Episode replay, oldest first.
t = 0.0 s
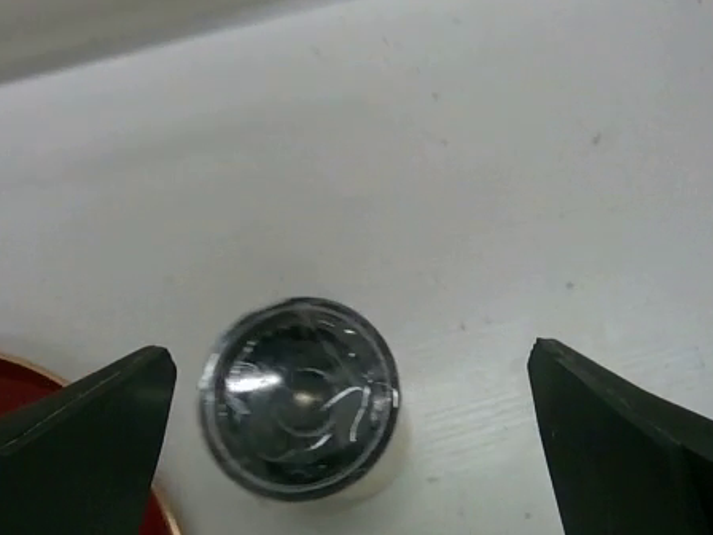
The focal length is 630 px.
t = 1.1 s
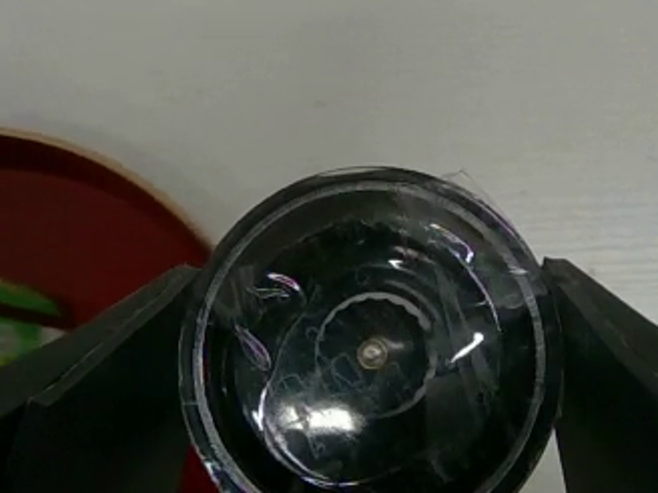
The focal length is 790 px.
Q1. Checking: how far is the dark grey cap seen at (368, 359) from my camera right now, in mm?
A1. 124

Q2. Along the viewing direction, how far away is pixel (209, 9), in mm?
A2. 352

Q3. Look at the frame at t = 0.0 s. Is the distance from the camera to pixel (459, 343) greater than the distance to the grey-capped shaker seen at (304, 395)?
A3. Yes.

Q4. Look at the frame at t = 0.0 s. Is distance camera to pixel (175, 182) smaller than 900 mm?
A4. Yes.

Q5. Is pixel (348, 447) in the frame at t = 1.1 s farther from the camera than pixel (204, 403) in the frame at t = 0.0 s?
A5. No.

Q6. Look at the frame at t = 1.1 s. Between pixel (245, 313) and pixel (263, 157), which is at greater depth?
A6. pixel (263, 157)

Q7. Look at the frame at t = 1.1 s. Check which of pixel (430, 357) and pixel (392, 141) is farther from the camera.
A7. pixel (392, 141)

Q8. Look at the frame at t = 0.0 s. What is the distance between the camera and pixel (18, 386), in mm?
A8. 334

